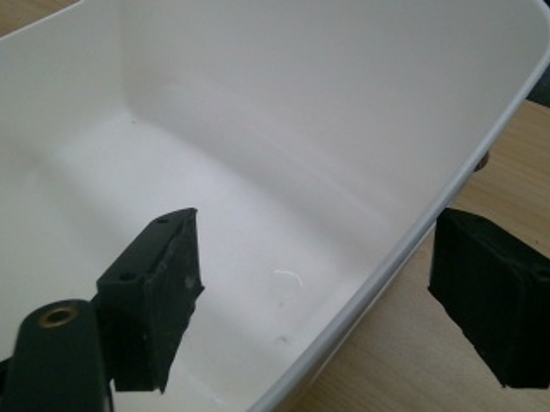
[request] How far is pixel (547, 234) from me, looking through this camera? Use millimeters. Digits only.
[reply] 236
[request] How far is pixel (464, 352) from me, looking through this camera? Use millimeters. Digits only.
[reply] 199
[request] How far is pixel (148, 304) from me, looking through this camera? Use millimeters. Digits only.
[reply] 65
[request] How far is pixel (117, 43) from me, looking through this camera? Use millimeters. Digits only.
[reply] 265
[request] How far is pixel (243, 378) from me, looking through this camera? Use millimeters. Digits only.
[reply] 189
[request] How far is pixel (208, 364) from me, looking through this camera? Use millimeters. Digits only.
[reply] 192
